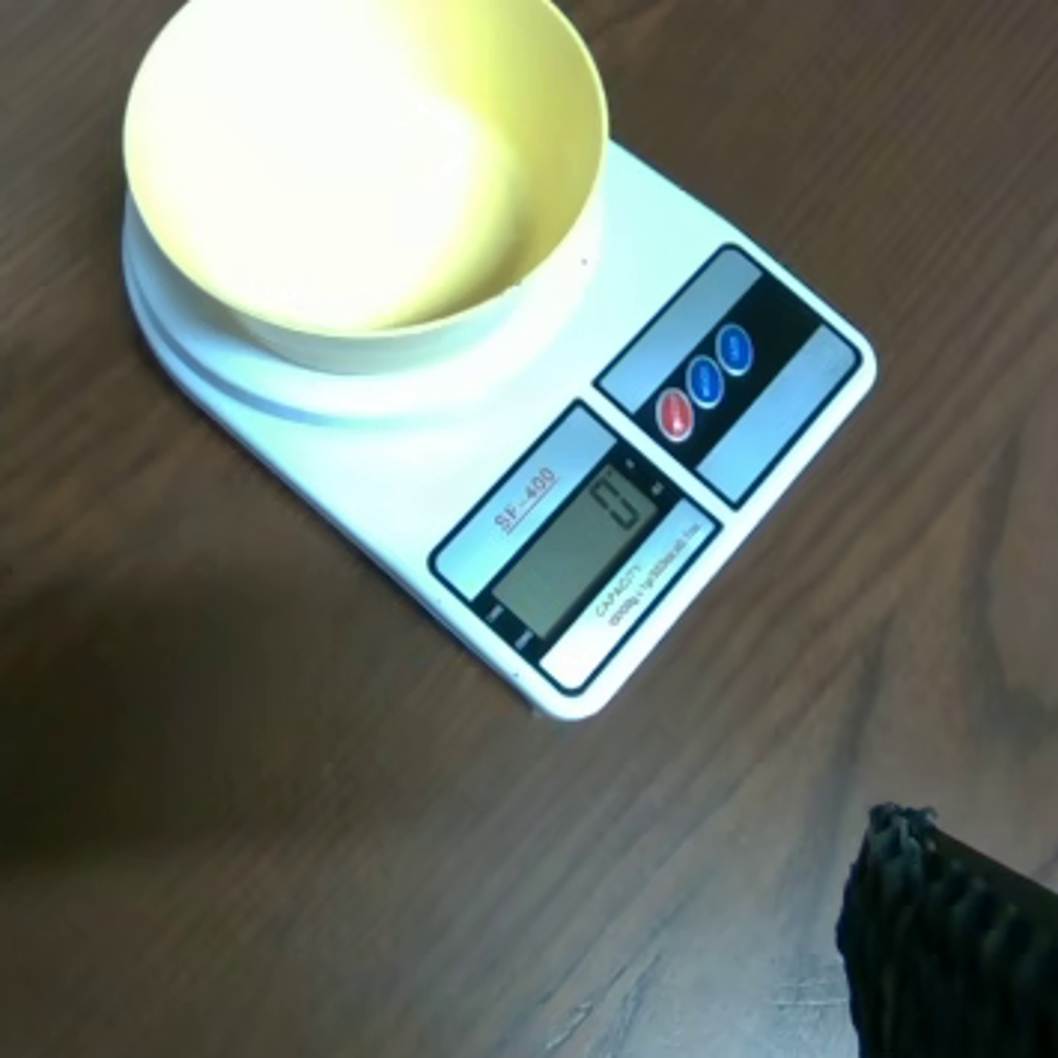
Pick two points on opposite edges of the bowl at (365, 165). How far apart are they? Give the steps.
Physical span ≈ 11.3 cm
Opposite edges: (129, 186), (597, 186)
Span in pixels = 597 − 129 = 468 px
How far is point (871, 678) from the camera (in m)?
0.275
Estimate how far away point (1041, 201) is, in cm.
32.7
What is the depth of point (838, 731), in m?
0.270
